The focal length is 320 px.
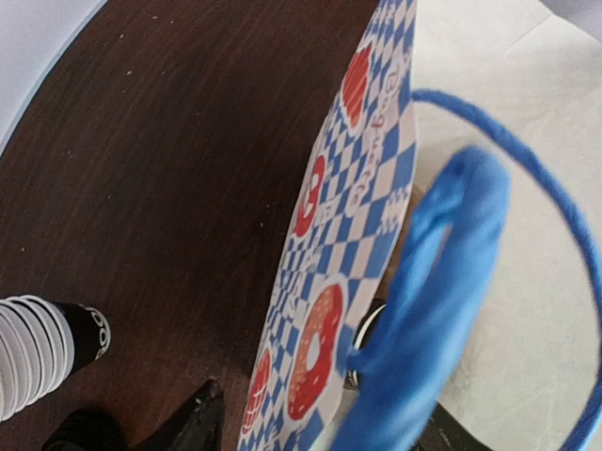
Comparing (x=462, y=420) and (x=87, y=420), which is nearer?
(x=462, y=420)

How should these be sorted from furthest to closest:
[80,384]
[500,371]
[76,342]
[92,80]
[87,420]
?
[92,80]
[80,384]
[87,420]
[76,342]
[500,371]

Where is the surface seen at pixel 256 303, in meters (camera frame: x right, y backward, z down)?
(-0.057, -0.332, 0.074)

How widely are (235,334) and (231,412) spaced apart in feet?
0.31

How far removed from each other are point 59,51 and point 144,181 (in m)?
0.32

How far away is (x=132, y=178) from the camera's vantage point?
334 millimetres

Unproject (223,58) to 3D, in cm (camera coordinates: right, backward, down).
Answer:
(-11.6, -37.2, -23.8)

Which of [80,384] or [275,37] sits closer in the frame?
[80,384]

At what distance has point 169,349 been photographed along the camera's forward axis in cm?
31.2

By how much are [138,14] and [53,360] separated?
1.621ft

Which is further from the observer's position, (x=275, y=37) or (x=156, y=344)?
(x=275, y=37)

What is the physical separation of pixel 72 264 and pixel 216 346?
0.671 feet

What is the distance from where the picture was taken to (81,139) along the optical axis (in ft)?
1.09

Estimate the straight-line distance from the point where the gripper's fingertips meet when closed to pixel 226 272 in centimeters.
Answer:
25.7

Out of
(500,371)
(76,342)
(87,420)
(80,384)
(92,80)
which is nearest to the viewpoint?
(500,371)

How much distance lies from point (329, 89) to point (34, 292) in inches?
18.47

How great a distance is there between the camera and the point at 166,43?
0.37 m

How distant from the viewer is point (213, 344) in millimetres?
320

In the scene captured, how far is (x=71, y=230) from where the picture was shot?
0.32 m

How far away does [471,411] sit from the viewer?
0.17 meters

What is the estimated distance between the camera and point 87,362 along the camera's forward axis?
0.819 feet

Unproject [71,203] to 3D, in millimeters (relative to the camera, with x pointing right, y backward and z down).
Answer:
(-297, -319, -39)

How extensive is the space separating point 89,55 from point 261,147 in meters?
0.33

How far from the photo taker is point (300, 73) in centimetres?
38.0

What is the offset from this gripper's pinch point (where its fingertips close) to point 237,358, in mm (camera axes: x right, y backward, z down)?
(-79, -227, 81)

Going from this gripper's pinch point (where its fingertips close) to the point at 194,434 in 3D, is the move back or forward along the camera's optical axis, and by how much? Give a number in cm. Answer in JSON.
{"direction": "back", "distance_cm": 2.6}

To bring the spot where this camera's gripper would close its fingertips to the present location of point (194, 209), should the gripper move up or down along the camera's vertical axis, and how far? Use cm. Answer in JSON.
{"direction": "up", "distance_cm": 8.2}
